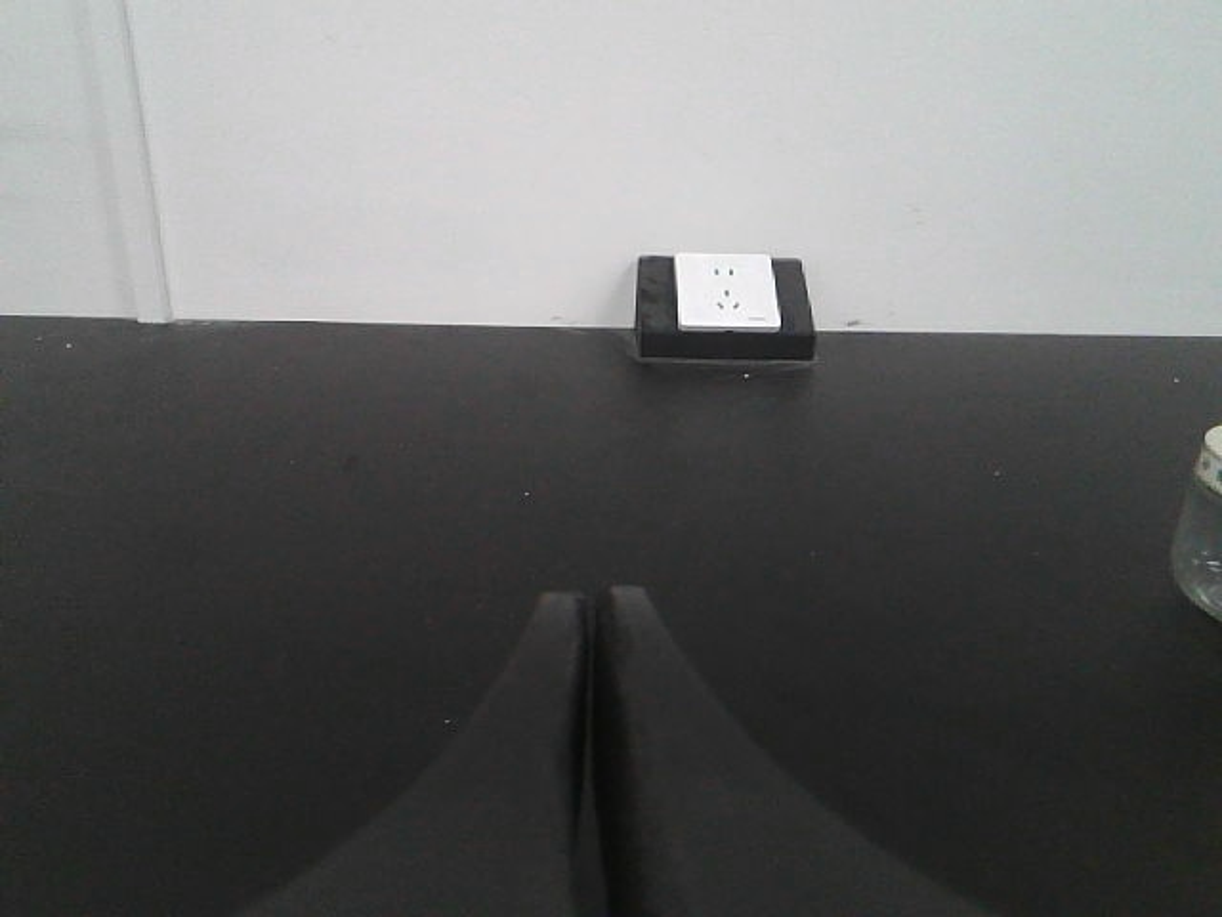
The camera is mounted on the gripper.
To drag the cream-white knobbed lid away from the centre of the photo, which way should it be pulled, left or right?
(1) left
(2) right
2

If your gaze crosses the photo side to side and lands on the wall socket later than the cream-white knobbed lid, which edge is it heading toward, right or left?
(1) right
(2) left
2

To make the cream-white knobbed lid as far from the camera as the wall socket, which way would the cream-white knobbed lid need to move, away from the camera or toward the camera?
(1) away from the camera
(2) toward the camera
1

